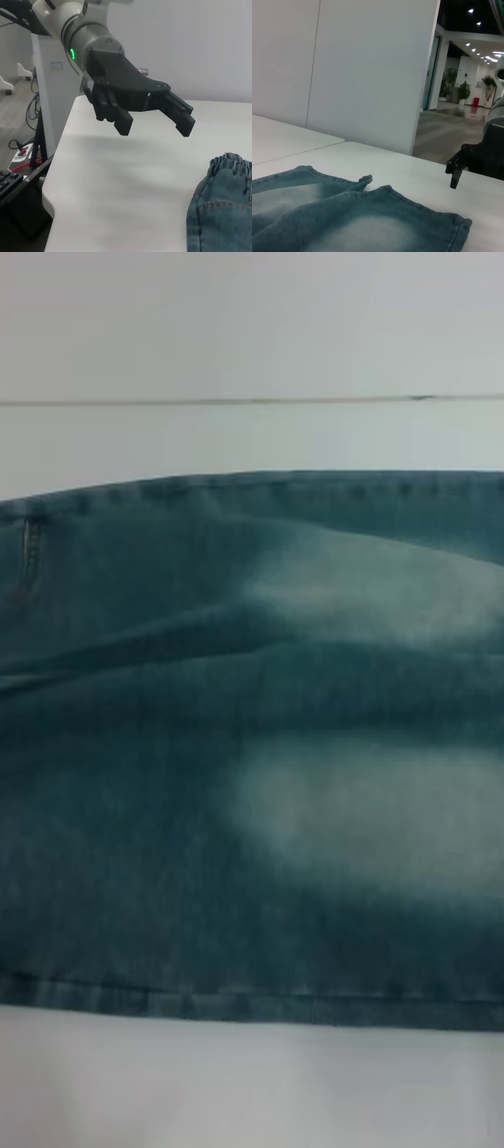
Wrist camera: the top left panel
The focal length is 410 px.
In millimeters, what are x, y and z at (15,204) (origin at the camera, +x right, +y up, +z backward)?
(-183, -130, -681)

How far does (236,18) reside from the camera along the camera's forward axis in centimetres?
75.7

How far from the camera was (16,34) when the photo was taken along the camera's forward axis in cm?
247.4

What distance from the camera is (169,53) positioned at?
79.3 cm

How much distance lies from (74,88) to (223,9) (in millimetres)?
756

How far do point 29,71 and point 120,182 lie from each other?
7.066 ft

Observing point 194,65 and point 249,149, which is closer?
point 249,149

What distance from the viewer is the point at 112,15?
2.530 feet

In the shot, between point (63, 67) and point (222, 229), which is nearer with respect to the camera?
point (222, 229)

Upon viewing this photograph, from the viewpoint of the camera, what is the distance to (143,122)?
0.696 meters

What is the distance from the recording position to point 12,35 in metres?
2.444

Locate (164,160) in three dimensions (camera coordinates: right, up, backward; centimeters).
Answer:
(5.3, -4.7, -56.5)

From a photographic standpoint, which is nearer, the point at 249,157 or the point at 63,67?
the point at 249,157

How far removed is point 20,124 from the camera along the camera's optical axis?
1.936m

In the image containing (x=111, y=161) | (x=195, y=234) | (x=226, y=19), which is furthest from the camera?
(x=226, y=19)

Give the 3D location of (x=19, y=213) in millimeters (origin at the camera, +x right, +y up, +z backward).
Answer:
(-176, -143, -676)

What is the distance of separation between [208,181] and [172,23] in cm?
37.3

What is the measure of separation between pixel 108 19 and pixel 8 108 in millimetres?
1479

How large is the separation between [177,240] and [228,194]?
0.338 feet

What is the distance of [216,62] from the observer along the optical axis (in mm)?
793

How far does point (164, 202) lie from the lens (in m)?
0.466

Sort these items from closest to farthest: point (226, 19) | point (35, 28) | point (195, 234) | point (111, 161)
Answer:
point (195, 234) < point (111, 161) < point (226, 19) < point (35, 28)

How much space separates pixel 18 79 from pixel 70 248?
90.36 inches
